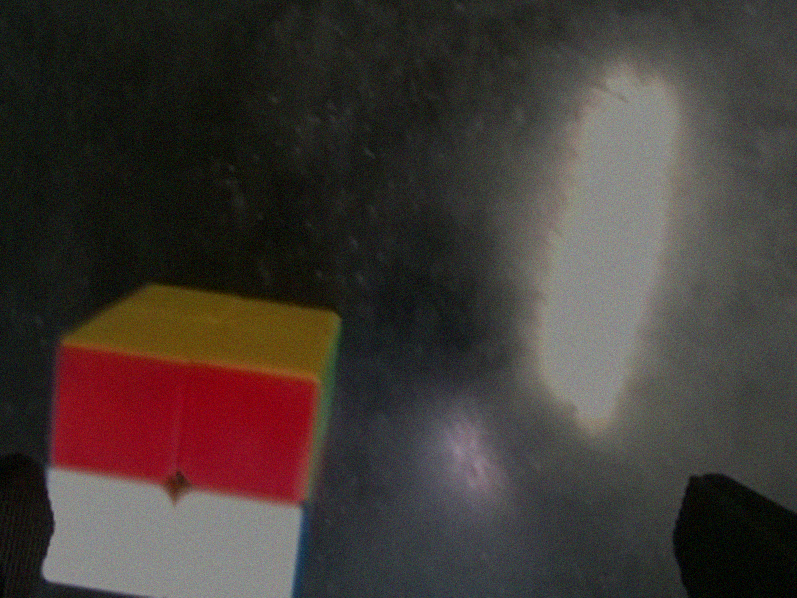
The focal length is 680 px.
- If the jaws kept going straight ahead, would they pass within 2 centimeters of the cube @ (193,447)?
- no
